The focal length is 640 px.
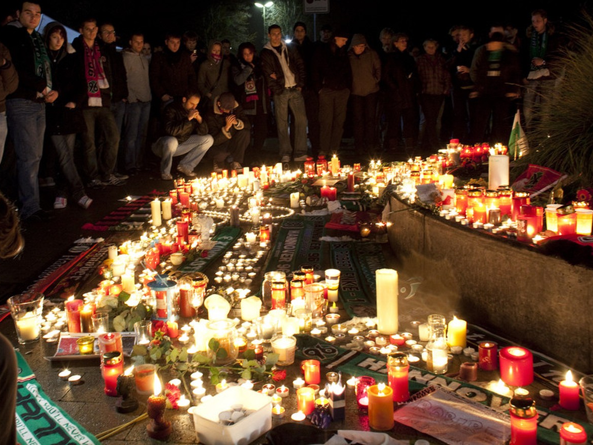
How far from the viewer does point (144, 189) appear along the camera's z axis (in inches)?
340

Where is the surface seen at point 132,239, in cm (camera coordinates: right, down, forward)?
(-158, 16, 615)

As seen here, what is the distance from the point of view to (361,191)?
7763mm

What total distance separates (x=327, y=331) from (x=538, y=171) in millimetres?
2184

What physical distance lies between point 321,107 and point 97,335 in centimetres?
731

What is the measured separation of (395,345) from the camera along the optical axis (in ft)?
12.0

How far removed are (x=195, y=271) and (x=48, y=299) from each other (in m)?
1.13

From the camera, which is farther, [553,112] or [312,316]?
[553,112]

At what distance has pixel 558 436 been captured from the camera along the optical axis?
269 cm

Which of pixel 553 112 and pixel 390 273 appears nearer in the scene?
pixel 390 273

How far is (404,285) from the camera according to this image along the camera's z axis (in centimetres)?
464

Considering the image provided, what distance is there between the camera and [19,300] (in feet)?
12.7

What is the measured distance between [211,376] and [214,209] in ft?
14.3

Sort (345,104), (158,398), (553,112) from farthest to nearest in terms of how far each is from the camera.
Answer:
1. (345,104)
2. (553,112)
3. (158,398)

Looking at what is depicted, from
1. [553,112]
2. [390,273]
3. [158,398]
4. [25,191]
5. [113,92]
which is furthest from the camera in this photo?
[113,92]

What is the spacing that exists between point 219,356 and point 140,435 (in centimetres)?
66

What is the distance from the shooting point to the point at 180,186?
764 centimetres

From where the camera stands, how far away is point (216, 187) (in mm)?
8431

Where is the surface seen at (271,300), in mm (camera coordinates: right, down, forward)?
(-173, 535, 4382)

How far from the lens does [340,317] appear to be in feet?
13.6

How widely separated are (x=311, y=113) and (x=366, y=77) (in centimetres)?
116

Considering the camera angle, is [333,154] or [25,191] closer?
[25,191]

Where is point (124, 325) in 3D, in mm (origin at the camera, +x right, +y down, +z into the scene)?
(-1047, 628, 3880)
